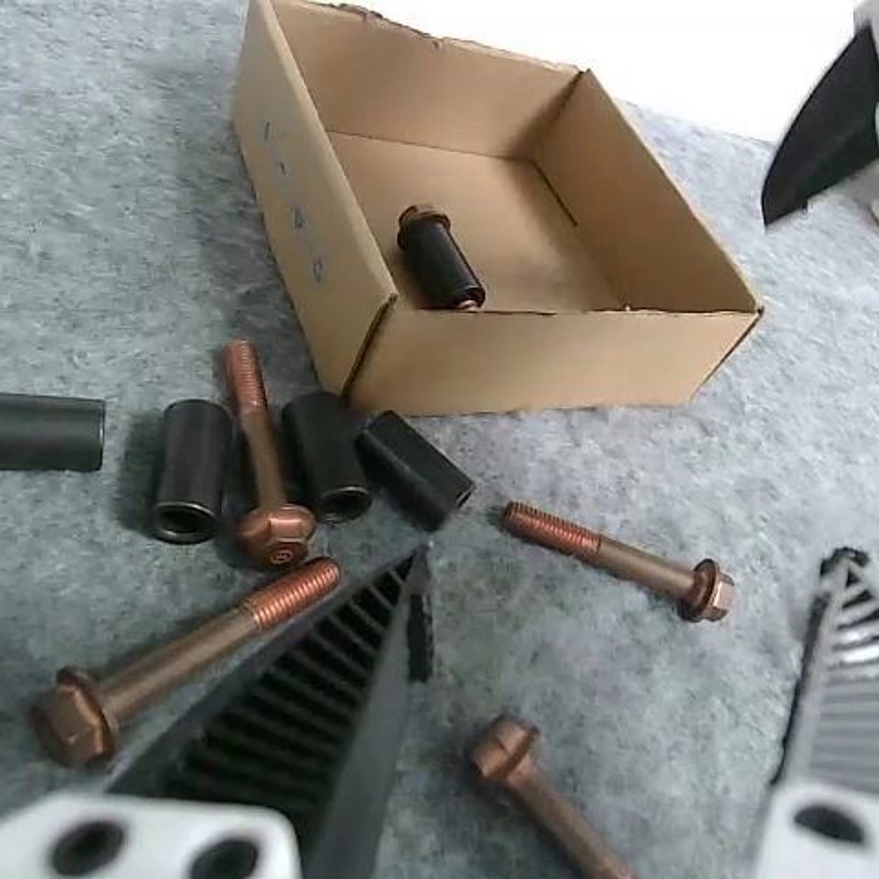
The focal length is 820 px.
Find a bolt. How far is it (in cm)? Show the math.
Pixel: (619, 557)
Endpoints: (509, 532), (731, 600)
Size in pixels = √((731 − 509)² + (600 − 532)²) = 232 px
Real size ≈ 7.1 cm
Distance from the camera = focal length × real size / size in pixels = 820 × 7.1 / 232 = 25.1 cm
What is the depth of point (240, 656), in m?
0.195
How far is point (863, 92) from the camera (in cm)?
20.6
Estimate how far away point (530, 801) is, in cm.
19.4
